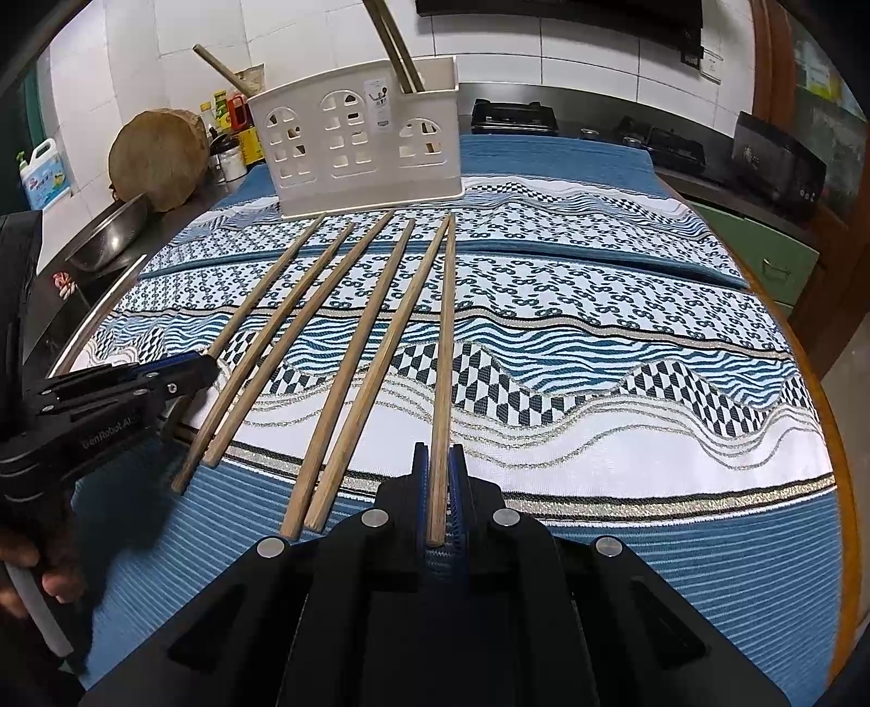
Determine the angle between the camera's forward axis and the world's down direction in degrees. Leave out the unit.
41
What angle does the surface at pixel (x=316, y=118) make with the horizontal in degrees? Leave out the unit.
89
